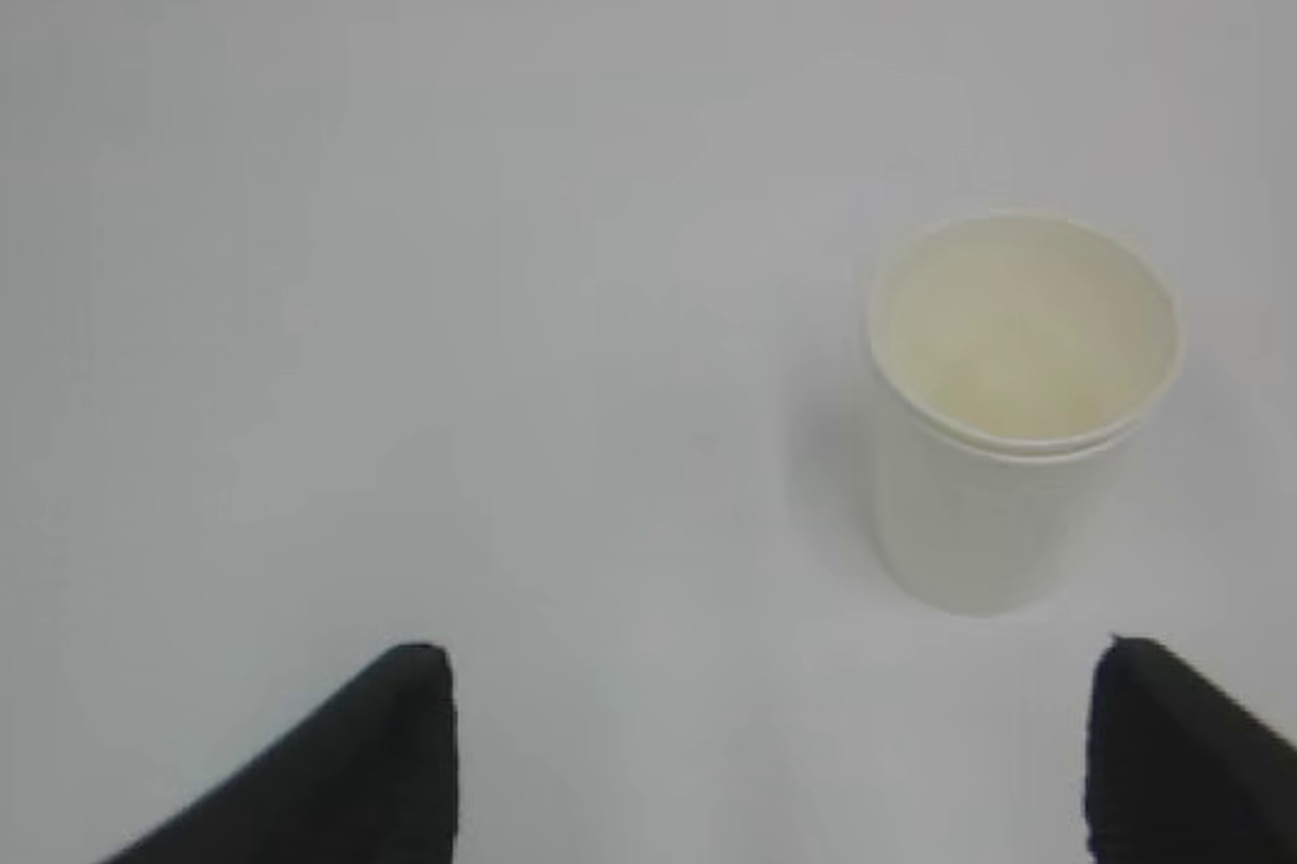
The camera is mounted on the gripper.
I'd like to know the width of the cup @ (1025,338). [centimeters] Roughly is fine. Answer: 6
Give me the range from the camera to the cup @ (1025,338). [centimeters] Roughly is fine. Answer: 31
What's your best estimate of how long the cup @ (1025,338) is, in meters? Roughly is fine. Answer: 0.10
